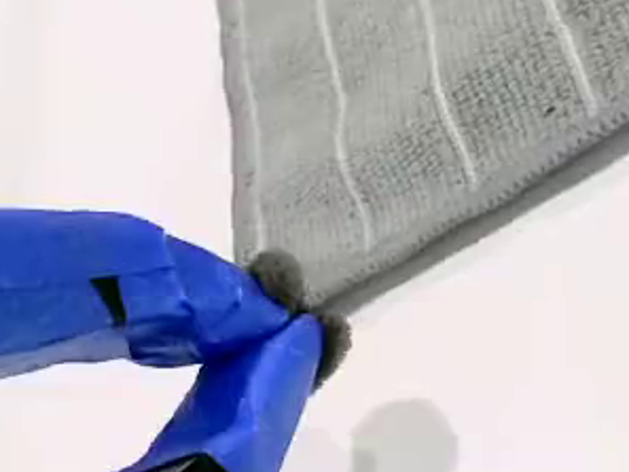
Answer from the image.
Tell me the distance from the camera to the point at (373, 373). In millimetres, please. Just the number.
=> 166
Say whether the point at (600, 377) sits closer to the lens than the point at (149, 157) does. (Y/N)
=> Y
Say whether the point at (414, 456) is located less than 300 mm from the camera that shot this. (Y/N)
=> Y
